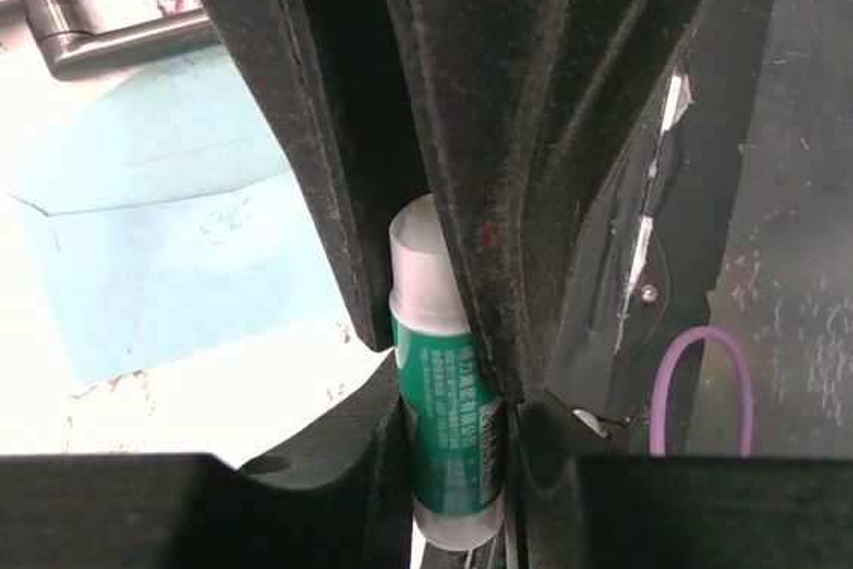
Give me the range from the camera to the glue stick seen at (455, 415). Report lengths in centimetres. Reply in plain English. Seen from the camera, the glue stick seen at (455, 415) lies at a depth of 10.0 centimetres.
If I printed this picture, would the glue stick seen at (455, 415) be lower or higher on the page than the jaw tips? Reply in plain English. In the picture, the glue stick seen at (455, 415) appears lower than the jaw tips.
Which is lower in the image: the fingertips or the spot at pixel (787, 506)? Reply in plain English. The spot at pixel (787, 506) is lower in the image.
